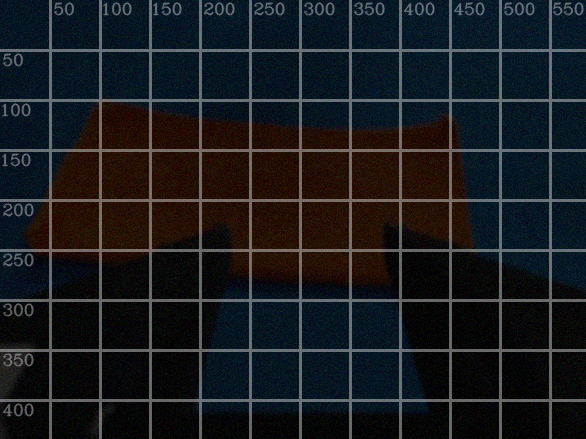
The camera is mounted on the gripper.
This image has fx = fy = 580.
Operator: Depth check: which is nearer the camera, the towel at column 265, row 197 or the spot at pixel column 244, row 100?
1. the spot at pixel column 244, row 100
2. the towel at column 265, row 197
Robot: 2.
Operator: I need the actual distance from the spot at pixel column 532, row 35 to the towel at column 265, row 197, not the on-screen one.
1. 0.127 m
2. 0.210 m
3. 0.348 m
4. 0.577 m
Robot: 3.
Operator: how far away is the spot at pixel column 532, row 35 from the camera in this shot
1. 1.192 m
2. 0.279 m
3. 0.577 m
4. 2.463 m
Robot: 3.
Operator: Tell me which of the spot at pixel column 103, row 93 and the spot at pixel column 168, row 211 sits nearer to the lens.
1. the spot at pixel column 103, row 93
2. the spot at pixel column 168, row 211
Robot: 2.
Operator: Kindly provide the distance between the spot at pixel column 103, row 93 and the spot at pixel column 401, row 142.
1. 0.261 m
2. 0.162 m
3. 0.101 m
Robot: 1.
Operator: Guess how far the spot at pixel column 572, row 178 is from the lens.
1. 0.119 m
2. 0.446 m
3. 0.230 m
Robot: 2.
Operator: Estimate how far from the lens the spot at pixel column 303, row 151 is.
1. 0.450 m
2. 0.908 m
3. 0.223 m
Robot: 1.
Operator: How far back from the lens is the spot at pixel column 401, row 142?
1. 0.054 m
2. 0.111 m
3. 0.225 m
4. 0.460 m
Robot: 4.
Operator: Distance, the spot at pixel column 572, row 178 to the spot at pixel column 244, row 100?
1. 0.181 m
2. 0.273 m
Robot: 2.
